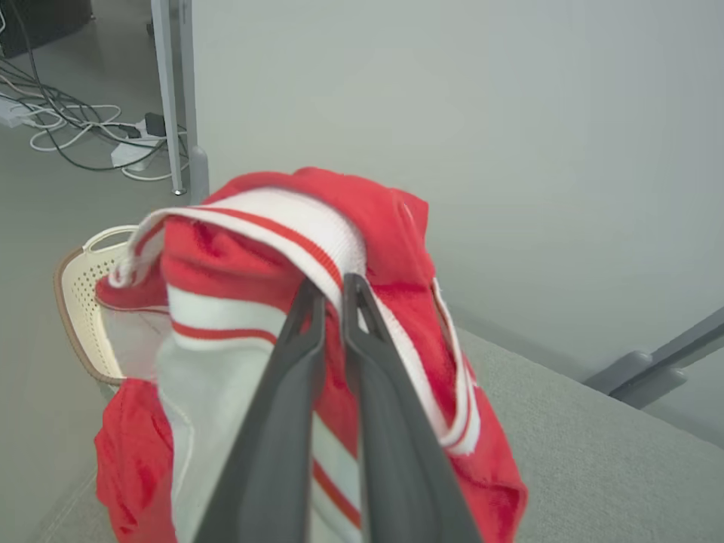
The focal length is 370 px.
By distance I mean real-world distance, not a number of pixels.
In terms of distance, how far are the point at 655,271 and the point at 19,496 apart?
3.475 ft

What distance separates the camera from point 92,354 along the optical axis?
0.553 metres

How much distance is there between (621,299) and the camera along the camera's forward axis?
62.6 cm

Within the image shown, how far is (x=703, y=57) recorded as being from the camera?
1.325 ft

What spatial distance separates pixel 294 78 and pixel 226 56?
136 mm

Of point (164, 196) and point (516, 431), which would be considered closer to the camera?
point (516, 431)

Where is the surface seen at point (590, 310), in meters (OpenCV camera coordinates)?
(0.400, 0.068, 0.662)

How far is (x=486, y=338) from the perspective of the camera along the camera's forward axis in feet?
2.623

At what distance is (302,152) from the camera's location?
0.681 meters

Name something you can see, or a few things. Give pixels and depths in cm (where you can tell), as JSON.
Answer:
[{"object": "cream perforated basket", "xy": [76, 302], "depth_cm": 60.8}, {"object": "garment", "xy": [389, 227]}]

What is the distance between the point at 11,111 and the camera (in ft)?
3.586

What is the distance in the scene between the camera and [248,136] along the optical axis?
703 mm

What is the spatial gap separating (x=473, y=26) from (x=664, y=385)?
2.329ft

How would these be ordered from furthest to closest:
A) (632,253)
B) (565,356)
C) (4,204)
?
(4,204), (565,356), (632,253)

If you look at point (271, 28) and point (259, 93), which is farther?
point (259, 93)

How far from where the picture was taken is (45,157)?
101.4 centimetres

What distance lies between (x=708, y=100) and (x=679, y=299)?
1.008 feet

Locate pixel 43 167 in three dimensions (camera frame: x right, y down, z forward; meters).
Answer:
(-0.933, -0.306, 0.989)
